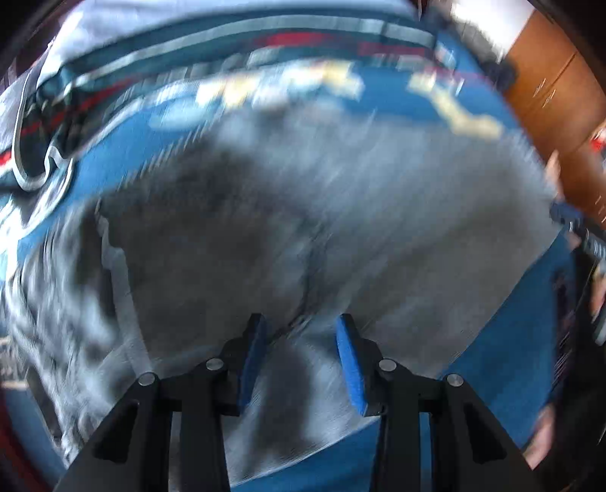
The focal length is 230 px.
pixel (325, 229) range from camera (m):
0.150
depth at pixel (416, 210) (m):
0.164
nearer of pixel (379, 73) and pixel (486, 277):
pixel (486, 277)
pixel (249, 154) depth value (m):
0.153
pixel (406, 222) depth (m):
0.160
